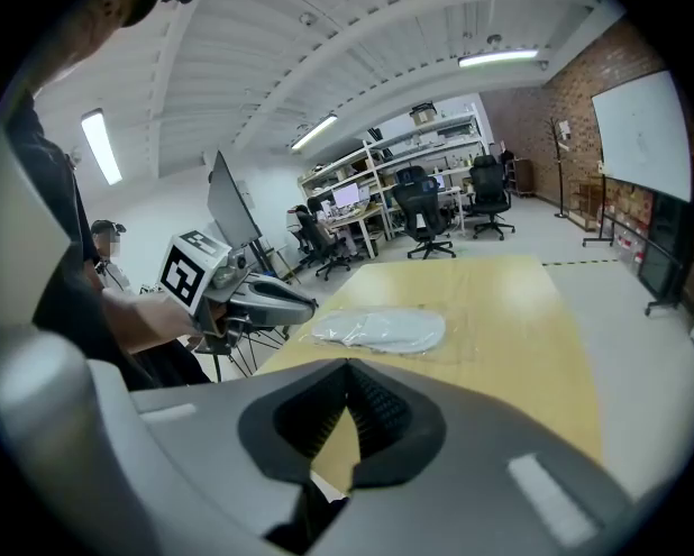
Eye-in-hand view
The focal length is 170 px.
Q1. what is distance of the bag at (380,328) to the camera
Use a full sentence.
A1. In camera coordinates, the bag at (380,328) has a depth of 1.0 feet.

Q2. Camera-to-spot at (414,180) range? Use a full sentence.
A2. Measured from the camera, the spot at (414,180) is 4.9 feet away.

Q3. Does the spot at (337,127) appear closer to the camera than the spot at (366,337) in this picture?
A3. No.

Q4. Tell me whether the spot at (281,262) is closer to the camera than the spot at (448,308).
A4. No.

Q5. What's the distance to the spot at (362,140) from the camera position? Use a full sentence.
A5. The spot at (362,140) has a depth from the camera of 11.9 feet.

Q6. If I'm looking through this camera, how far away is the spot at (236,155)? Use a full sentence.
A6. The spot at (236,155) is at a depth of 8.0 feet.

